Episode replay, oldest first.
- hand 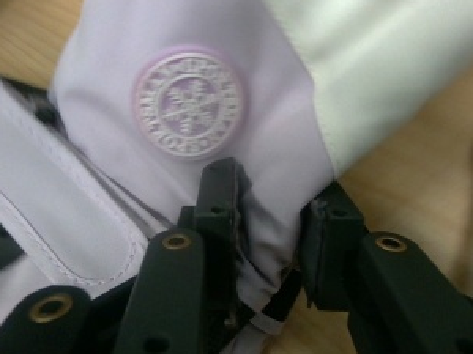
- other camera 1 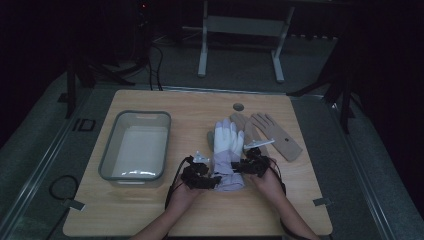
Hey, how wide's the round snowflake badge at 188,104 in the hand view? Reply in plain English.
The width of the round snowflake badge at 188,104 in the hand view is 0.027 meters.
